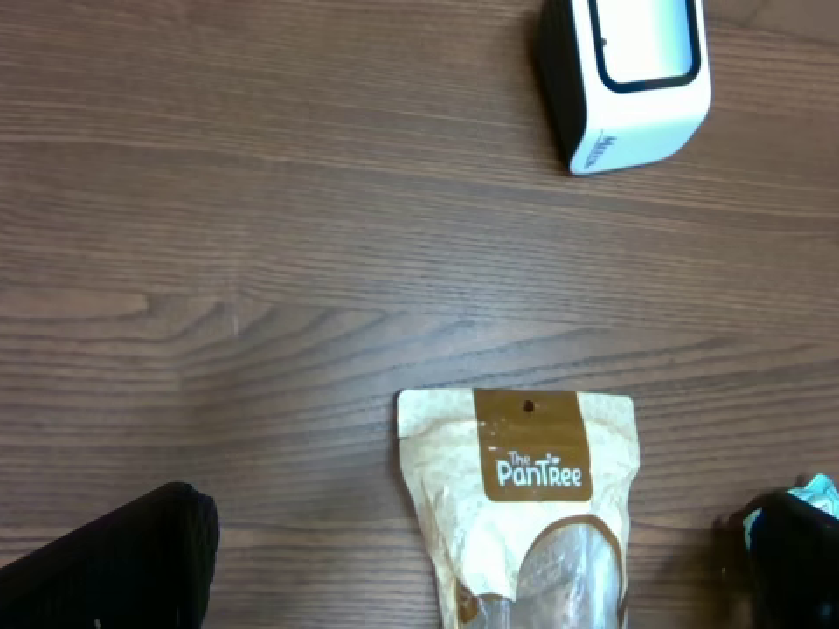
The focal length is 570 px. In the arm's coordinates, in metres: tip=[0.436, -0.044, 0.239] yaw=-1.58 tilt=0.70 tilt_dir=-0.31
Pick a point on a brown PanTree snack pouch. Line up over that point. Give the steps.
Brown PanTree snack pouch: at (518, 456)
Spot straight below the gripper: (374, 458)
Error right in the image ≈ 0.077 m
Error up in the image ≈ 0.002 m
Image right, in the arm's axes = (cos(yaw), sin(yaw)) = (cos(-1.58), sin(-1.58)) = (-0.009, -1.000)
Image up, in the arm's axes = (-sin(yaw), cos(yaw)) = (1.000, -0.009)
Move = error right × image right + error up × image up = 0.077 × (-0.009, -1.000) + 0.002 × (1.000, -0.009) = (0.001, -0.077) m
New position = tip + move = (0.436, -0.044) + (0.001, -0.077) = (0.437, -0.121) m
Distance to move = √(0.001² + (-0.077)²) = 0.077 m
Lined up already (within 0.02 m)? 0.077 ≥ 0.02, so no
